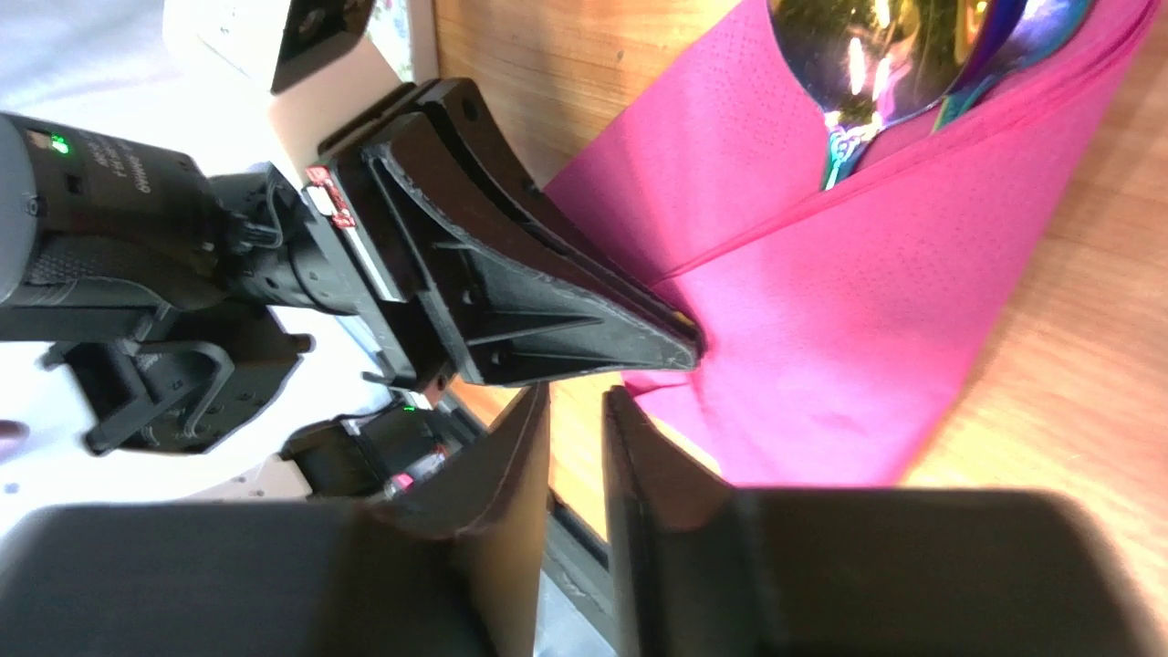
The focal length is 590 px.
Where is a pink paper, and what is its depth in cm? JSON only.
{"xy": [841, 284], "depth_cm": 15.4}
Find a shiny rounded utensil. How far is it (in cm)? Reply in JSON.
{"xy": [1044, 30], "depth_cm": 9.7}
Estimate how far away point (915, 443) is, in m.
0.160
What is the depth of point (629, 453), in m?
0.097
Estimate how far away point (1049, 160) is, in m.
0.107
